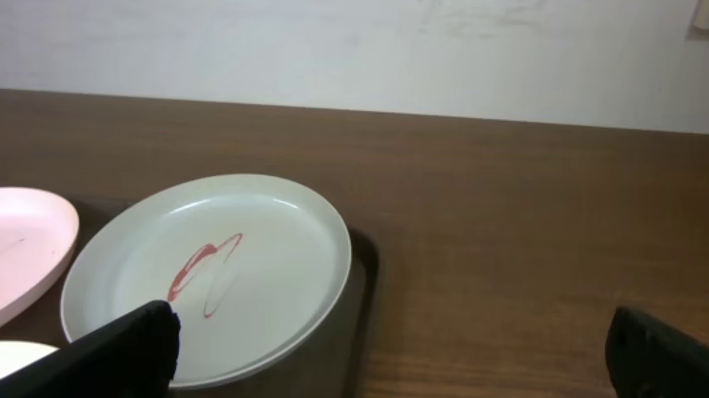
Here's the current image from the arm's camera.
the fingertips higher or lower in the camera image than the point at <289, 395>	higher
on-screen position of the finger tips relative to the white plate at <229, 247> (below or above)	below
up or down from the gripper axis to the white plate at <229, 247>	down
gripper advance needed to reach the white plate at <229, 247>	21.7 cm
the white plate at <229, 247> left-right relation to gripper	left
